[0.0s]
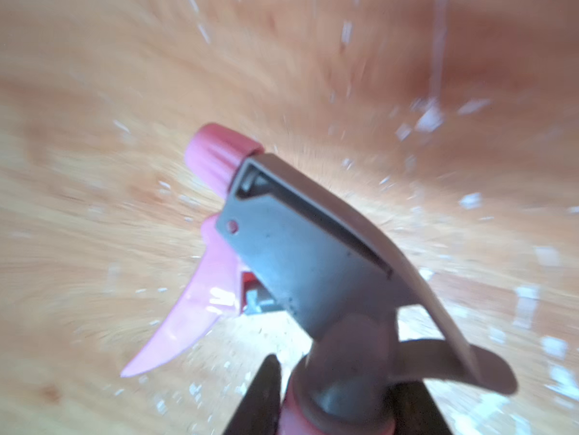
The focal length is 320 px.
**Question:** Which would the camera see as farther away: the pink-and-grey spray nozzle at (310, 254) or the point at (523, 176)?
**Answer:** The point at (523, 176)

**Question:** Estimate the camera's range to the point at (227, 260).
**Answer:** ~10.7 cm

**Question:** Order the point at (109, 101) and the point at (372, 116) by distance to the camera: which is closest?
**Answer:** The point at (372, 116)

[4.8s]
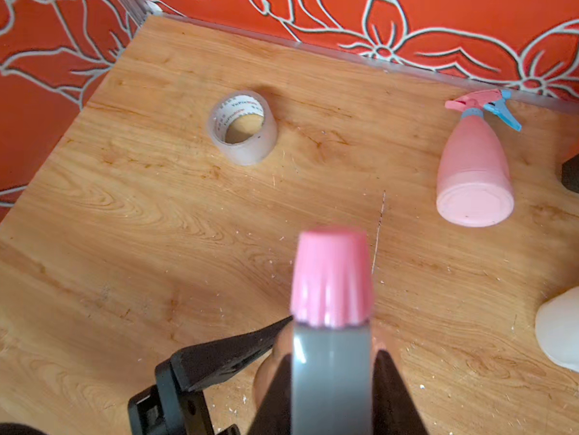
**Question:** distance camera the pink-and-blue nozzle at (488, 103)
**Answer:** ~41.4 cm

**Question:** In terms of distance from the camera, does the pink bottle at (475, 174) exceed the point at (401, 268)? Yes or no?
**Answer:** No

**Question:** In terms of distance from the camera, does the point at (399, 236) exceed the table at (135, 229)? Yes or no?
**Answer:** No

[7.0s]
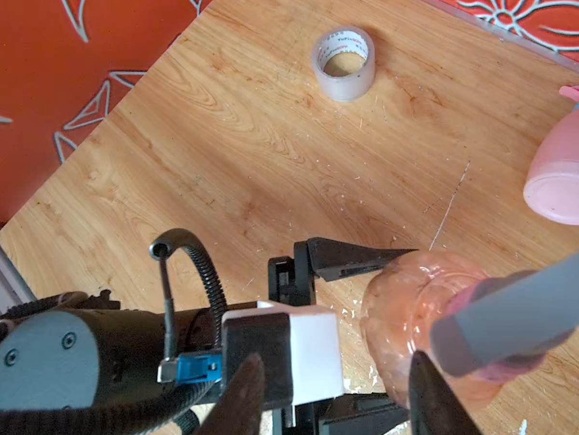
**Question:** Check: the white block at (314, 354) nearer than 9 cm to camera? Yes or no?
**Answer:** No

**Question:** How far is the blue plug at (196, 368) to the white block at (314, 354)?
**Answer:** ~4.9 cm

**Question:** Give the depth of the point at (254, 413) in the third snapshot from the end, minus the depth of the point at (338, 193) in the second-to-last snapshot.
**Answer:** -37.1 cm

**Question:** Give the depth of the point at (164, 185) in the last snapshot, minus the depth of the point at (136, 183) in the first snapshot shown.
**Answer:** 31.0 cm

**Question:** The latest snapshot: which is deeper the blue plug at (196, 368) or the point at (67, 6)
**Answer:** The point at (67, 6)

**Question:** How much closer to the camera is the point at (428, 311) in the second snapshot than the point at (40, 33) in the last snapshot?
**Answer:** 14.8 cm

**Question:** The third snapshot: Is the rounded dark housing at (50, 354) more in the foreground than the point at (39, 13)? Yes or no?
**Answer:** Yes

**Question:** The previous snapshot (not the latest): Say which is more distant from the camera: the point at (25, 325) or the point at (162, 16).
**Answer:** The point at (162, 16)

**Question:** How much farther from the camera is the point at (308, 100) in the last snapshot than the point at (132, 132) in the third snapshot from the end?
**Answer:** 27.8 cm

